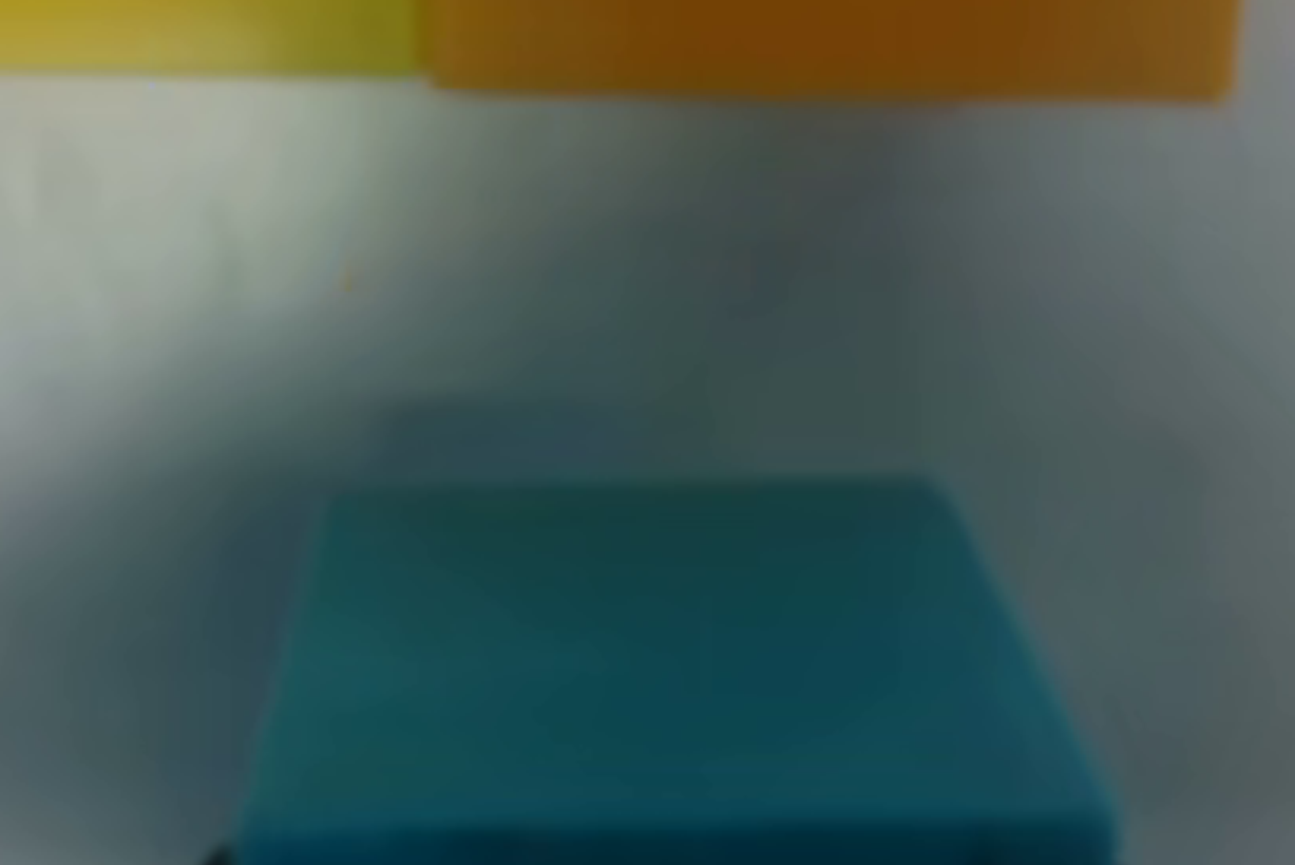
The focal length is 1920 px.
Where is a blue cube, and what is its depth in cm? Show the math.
Position in the image: (679, 765)
Endpoints: (235, 842), (1112, 842)
Span in pixels = 1112 - 235 = 877 px
Physical span: about 4.1 cm
Distance = focal length * physical span / span in pixels = 1920 * 4.1 / 877 = 9.0 cm
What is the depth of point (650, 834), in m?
0.09
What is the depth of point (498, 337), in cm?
13.7
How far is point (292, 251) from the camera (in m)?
0.14
